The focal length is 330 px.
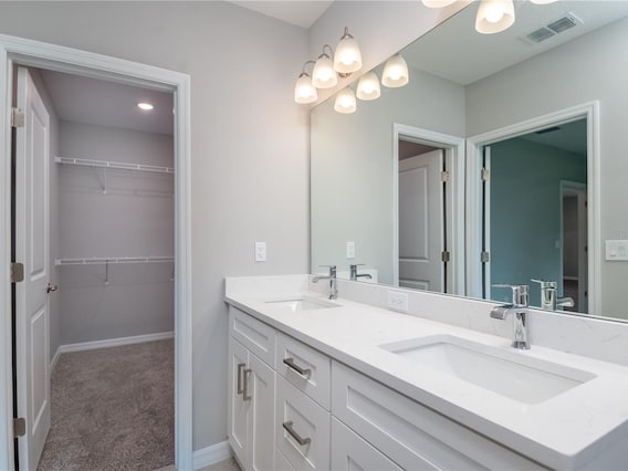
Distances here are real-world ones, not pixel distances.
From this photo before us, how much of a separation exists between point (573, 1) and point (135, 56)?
180 centimetres

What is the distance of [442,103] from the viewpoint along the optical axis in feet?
4.68

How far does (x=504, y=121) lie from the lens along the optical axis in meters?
1.20

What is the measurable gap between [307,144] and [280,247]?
69 cm

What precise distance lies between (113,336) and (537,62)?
4.35m

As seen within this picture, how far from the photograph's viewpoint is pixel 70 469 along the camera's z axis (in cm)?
172

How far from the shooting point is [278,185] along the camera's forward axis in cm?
205

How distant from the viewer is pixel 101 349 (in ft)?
11.7

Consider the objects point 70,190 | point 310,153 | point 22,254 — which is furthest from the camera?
point 70,190

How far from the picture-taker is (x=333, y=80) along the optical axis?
1.84 metres

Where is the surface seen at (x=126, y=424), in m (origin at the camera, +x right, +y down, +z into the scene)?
(-1.24, 1.24, 2.15)

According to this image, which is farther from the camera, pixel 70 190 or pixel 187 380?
pixel 70 190

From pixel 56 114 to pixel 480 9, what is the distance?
149 inches

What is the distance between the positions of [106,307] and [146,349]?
0.68m

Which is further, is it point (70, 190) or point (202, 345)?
point (70, 190)

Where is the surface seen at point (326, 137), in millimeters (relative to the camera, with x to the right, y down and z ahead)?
(76, -611, 2085)

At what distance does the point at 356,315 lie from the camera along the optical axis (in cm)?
142

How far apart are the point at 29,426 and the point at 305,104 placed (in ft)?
7.49

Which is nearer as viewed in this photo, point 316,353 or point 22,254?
point 316,353

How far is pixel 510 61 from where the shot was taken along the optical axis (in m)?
1.17

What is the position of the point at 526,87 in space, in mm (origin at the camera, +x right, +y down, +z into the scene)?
(692, -481, 1117)

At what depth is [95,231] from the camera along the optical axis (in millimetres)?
3619

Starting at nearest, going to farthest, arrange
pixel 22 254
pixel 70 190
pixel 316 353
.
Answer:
pixel 316 353 → pixel 22 254 → pixel 70 190
